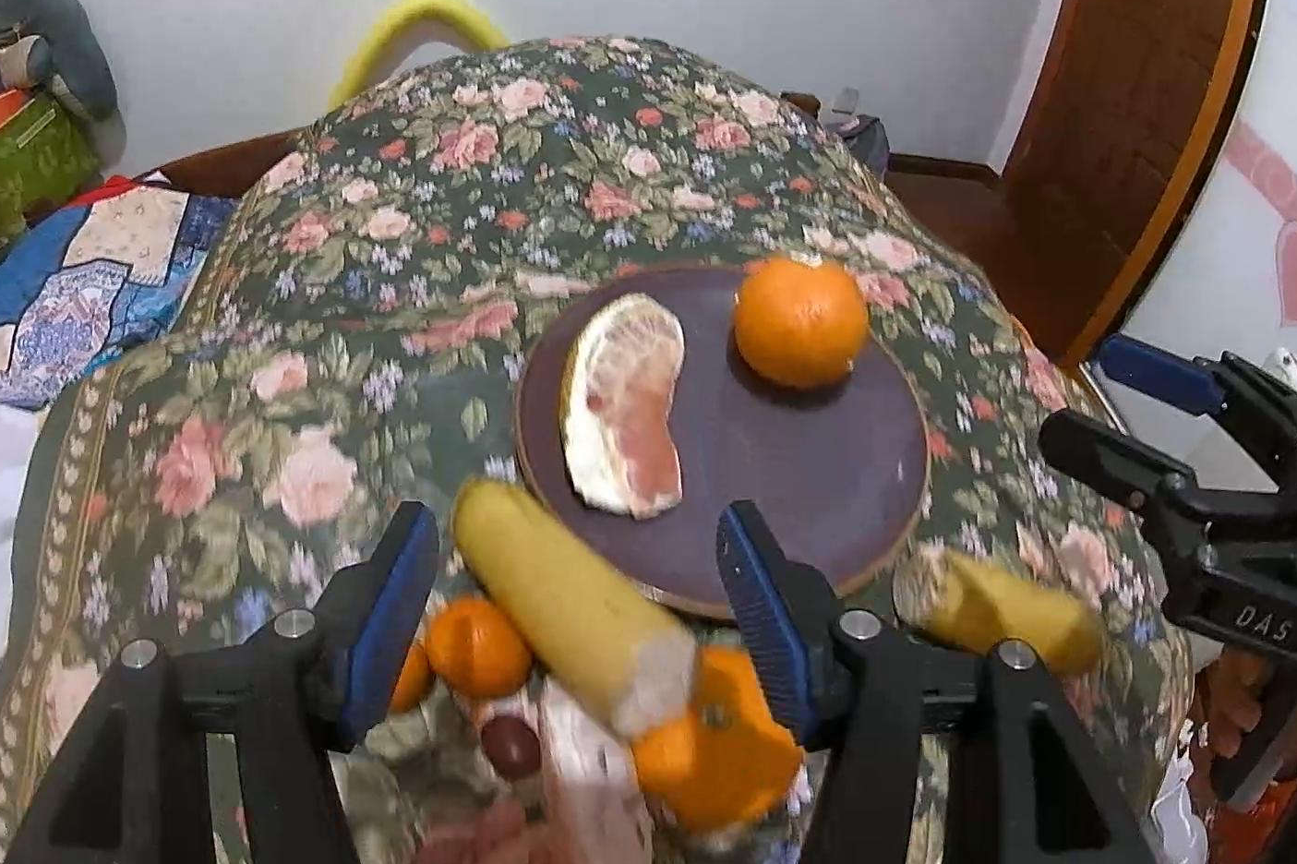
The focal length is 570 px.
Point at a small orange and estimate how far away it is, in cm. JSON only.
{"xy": [801, 325], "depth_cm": 24.0}
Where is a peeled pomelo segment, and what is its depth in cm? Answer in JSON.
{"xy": [627, 354], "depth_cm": 26.0}
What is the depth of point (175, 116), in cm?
111.7
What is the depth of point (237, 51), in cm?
105.8
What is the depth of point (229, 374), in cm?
26.5
